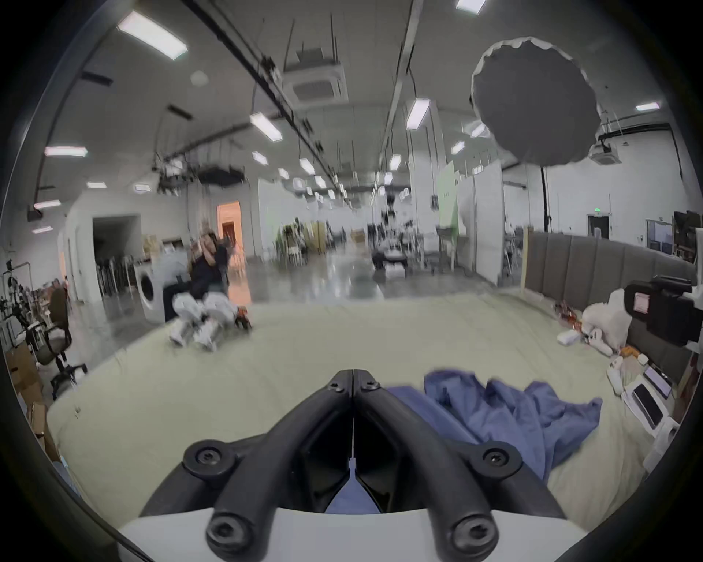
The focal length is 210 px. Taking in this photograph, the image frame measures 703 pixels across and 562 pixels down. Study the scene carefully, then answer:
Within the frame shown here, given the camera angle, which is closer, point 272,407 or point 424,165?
point 272,407

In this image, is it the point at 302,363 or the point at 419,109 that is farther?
the point at 419,109

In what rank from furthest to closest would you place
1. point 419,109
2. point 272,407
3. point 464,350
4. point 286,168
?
point 286,168
point 419,109
point 464,350
point 272,407

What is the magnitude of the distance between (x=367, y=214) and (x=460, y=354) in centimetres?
687.9

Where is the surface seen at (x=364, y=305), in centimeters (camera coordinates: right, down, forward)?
(5.7, 11.3, 97.3)

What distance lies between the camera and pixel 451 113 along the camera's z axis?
14.978 feet

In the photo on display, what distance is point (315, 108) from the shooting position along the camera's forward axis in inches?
183.97

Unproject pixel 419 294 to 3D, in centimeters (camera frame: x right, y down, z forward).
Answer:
(87.3, 17.2, 258.6)

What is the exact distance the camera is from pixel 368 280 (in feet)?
11.606

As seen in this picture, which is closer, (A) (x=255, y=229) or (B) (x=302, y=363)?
(B) (x=302, y=363)

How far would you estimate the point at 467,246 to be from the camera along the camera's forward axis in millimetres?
3511

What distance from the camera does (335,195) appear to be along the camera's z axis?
22.731ft

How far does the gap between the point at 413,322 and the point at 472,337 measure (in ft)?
0.757

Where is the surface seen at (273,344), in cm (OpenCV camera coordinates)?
(-26.2, 21.0, 64.0)

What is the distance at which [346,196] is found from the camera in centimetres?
688.4

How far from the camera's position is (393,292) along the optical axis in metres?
2.773

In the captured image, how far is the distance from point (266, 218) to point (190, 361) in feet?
22.270

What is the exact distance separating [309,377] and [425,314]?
0.540 metres

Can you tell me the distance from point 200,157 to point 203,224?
2394 millimetres

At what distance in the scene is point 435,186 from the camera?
206.87 inches

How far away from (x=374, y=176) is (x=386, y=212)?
3839 millimetres

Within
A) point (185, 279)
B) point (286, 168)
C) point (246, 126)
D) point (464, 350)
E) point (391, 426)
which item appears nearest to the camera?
point (391, 426)

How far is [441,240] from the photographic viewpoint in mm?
4346
